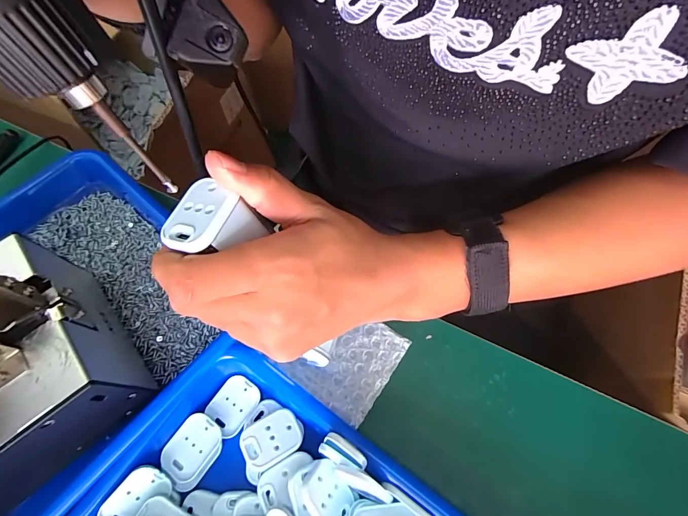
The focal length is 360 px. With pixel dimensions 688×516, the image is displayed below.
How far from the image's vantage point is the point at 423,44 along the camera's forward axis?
0.175 meters

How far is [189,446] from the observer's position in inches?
9.84

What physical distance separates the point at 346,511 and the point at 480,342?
15.5cm

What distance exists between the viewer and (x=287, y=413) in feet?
0.836

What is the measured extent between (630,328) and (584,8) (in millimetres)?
303

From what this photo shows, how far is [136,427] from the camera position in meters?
0.238

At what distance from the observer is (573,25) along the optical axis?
137mm

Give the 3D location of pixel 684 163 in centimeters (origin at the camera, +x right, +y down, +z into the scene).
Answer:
(17.6, -4.9, 18.8)

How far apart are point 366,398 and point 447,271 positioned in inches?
4.62

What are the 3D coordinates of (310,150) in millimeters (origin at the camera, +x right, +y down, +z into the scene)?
(-30, -96, 325)

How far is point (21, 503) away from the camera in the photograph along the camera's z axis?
23.8 centimetres

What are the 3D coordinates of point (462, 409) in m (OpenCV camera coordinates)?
(0.086, 0.110, 0.264)

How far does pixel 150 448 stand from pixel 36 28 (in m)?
0.243

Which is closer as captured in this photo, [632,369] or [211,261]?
[211,261]

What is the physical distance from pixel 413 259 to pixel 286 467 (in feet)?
0.525

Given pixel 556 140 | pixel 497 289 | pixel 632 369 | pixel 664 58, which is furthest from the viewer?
pixel 632 369

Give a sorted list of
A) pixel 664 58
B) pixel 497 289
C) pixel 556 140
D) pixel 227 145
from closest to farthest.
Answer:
pixel 664 58, pixel 556 140, pixel 497 289, pixel 227 145

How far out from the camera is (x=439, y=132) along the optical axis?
0.228 meters

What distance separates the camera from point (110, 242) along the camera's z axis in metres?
0.319

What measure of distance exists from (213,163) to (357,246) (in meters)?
0.083

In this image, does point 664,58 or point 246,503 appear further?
point 246,503

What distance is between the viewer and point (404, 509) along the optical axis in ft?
0.718

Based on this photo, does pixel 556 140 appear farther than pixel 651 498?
No
